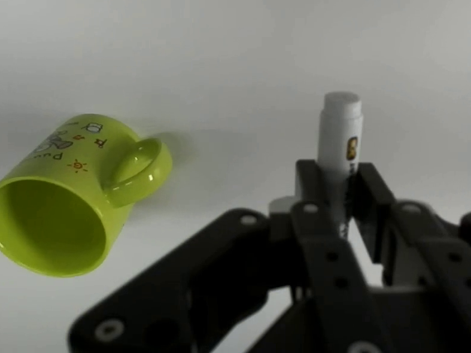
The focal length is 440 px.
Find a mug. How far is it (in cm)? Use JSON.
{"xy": [58, 205], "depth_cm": 35.1}
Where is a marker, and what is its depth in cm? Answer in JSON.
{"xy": [340, 114], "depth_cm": 15.1}
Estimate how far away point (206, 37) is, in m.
0.322
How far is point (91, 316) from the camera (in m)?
0.087
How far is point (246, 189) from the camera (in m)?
0.384
